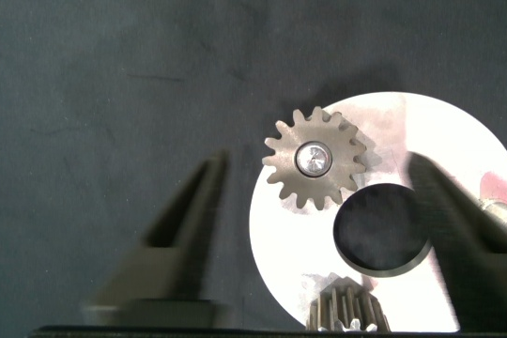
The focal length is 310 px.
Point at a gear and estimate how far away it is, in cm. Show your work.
Location: (317, 148)
Edges: (310, 198), (319, 107)
Span in pixels = √((319 − 310)² + (198 − 107)²) = 91 px
Actual span ≈ 3.6 cm
Depth = focal length × actual span / span in pixels = 310 × 3.6 / 91 = 12.3 cm
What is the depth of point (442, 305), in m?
0.16
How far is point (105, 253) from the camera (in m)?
0.18
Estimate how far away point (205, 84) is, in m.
0.15
